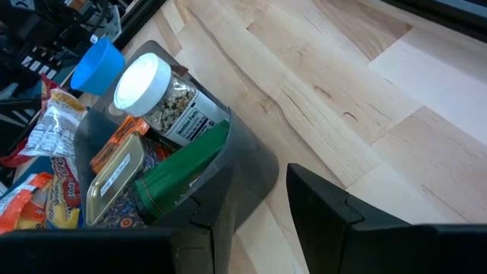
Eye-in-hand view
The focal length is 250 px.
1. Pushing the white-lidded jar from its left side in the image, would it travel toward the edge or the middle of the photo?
The middle.
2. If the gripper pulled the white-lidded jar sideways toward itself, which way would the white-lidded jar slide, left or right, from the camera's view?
Right.
